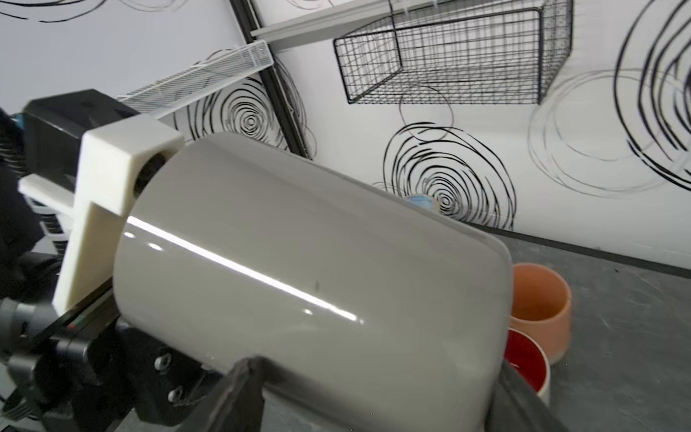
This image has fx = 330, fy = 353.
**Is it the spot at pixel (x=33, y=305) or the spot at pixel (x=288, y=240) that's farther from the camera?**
the spot at pixel (x=33, y=305)

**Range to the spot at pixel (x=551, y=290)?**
roughly 412 mm

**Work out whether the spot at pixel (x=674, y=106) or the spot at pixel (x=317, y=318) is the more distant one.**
the spot at pixel (x=674, y=106)

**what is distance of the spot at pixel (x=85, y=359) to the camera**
roughly 144 mm

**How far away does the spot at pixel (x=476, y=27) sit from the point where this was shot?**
roughly 463 mm

